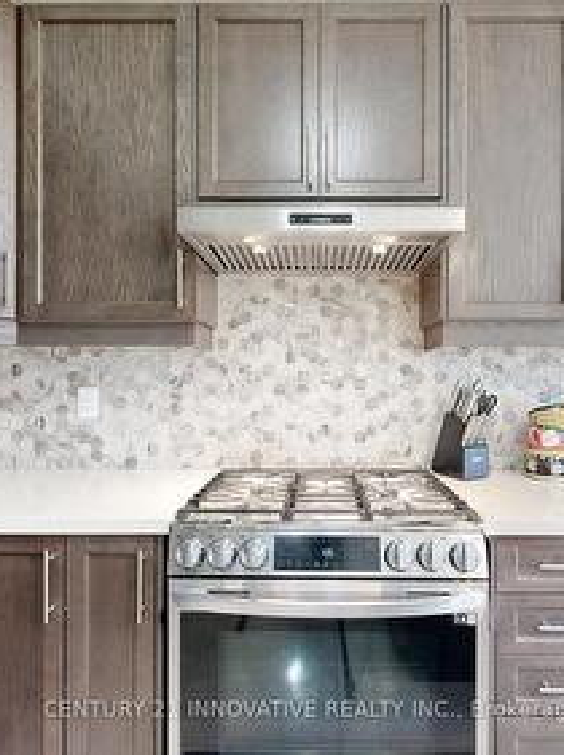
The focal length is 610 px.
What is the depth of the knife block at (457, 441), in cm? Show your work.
Opposite edges: (455, 413), (456, 478)
Physical size: about 20.7 cm
Apparent size = sqrt((456 - 455)^2 + (478 - 413)^2) = 65 px
Depth = focal length * physical size / apparent size = 610 * 20.7 / 65 = 194.3 cm
